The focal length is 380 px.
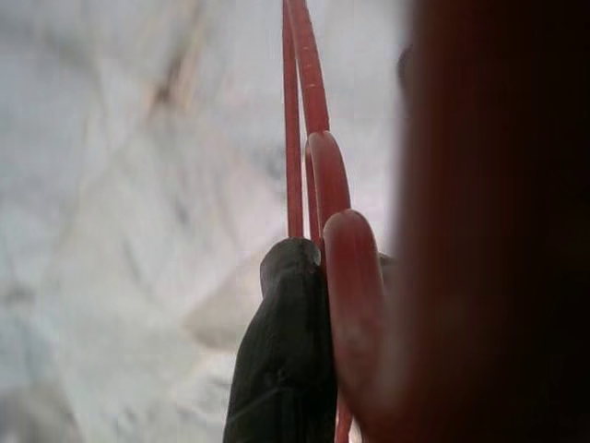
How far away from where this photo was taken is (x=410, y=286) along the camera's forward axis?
0.269 feet

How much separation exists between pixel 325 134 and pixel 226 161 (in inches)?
23.21

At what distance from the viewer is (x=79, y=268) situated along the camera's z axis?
856mm

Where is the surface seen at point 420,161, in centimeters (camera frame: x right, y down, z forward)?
(4.7, -2.3, 14.5)

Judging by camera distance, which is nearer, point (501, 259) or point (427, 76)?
point (501, 259)

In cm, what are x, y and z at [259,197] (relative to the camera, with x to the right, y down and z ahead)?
(-7.0, -4.4, 68.4)

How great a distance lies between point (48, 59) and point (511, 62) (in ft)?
2.863

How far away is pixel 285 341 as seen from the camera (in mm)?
59

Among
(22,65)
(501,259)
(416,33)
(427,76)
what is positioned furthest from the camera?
(22,65)

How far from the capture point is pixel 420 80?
0.209m

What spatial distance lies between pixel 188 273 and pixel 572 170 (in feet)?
2.517

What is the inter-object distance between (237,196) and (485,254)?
62.8 centimetres

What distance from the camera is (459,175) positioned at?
11.6 cm

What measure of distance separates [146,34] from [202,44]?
10.4 centimetres

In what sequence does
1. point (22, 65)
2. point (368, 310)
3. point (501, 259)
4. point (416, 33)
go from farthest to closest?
1. point (22, 65)
2. point (416, 33)
3. point (501, 259)
4. point (368, 310)

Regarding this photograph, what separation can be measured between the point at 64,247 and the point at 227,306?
0.398 m

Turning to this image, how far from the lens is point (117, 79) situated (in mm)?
676

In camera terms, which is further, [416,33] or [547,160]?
[416,33]

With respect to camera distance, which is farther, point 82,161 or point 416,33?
point 82,161

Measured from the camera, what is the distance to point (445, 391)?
68mm

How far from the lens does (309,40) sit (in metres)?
0.137

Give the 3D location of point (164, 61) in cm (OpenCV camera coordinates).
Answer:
(-22.4, -27.1, 62.8)

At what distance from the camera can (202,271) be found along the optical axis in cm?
78.4
